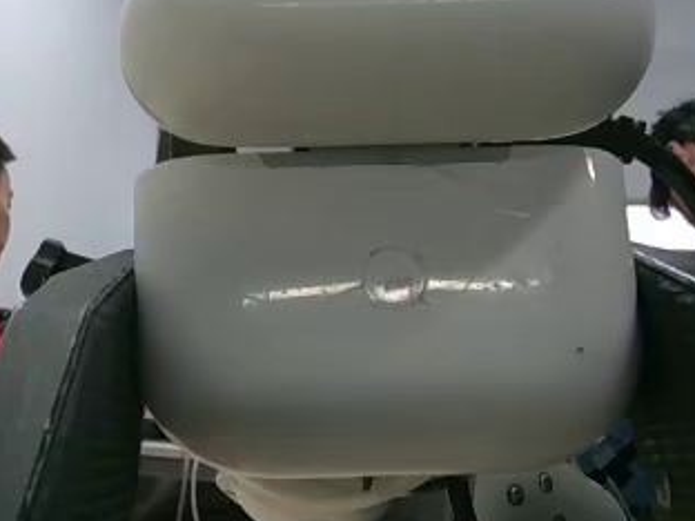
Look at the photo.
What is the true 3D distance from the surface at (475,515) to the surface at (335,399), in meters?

They're about 0.157 m apart.

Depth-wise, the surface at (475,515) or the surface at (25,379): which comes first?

The surface at (25,379) is nearer.

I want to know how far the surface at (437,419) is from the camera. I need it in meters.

0.087 m from the camera.

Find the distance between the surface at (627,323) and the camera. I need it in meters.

Approximately 0.090 m.

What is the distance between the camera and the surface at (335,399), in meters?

Estimated at 0.086 m.

